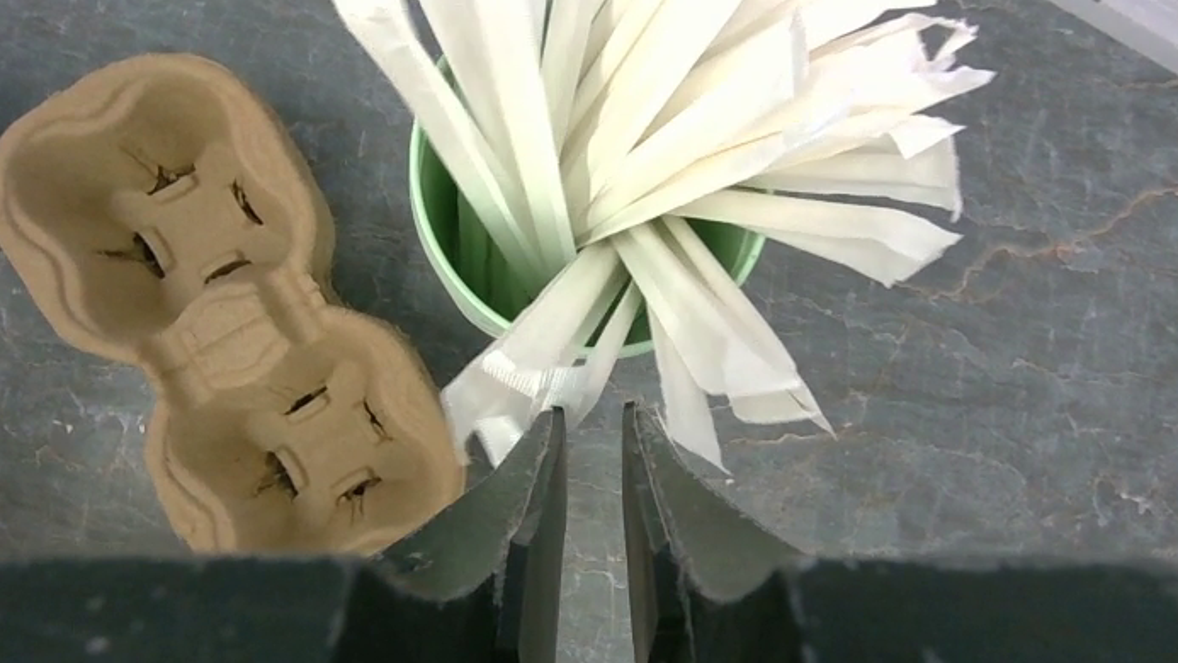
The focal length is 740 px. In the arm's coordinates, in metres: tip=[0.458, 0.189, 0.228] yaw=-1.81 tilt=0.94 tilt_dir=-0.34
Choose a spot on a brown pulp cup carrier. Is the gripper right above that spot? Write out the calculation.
Brown pulp cup carrier: at (157, 213)
Going straight down, the gripper lands at: (536, 398)
Gap right in the picture ~ -0.163 m
Gap up in the picture ~ 0.080 m
Picture right, in the arm's axes = (cos(yaw), sin(yaw)) = (cos(-1.81), sin(-1.81)) = (-0.237, -0.972)
Picture up, in the arm's axes = (-sin(yaw), cos(yaw)) = (0.972, -0.237)
Move = gap right * picture right + gap up * picture up = -0.163 * (-0.237, -0.972) + 0.080 * (0.972, -0.237) = (0.116, 0.139) m
Goal = tip + move = (0.458, 0.189) + (0.116, 0.139) = (0.574, 0.328) m
Length of the move = sqrt(0.116**2 + 0.139**2) = 0.181 m
Lined up (within 0.02 m)? 0.181 >= 0.02, so no
